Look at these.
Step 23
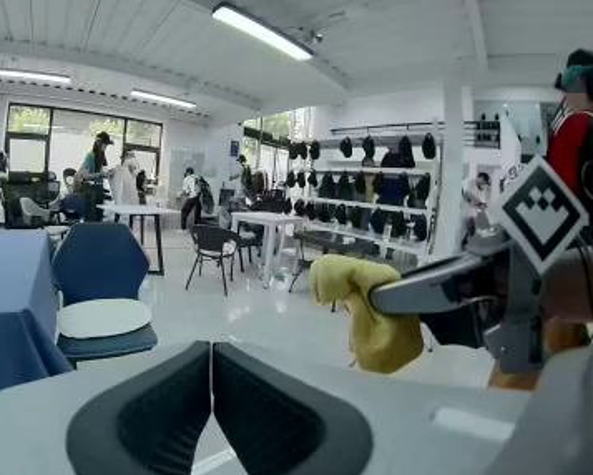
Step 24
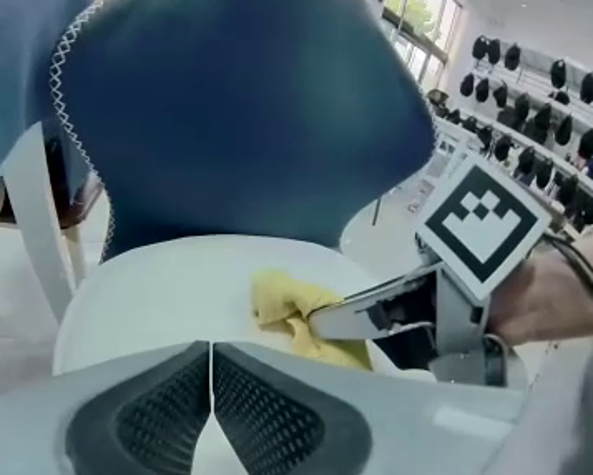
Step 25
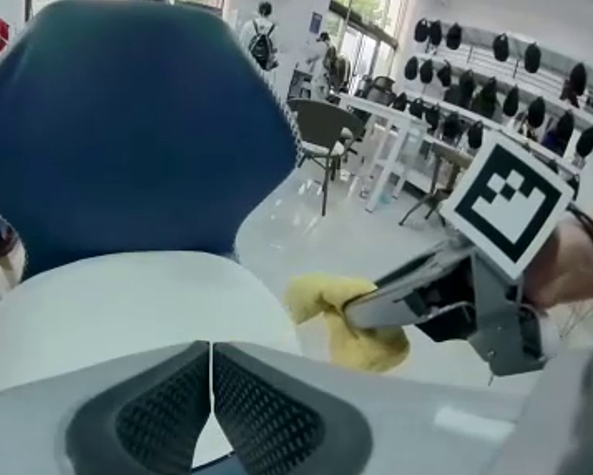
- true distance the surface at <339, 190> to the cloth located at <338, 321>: 2.1 m.
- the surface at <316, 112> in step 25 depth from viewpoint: 1.4 m.
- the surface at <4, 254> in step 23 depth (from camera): 0.4 m.
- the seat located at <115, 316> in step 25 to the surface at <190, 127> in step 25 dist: 0.3 m.
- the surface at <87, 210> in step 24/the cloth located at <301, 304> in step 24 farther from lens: The surface at <87, 210> in step 24.
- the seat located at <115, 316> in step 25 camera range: 0.3 m.
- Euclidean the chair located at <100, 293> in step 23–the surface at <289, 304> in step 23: 1.8 m.
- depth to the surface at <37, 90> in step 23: 2.6 m.
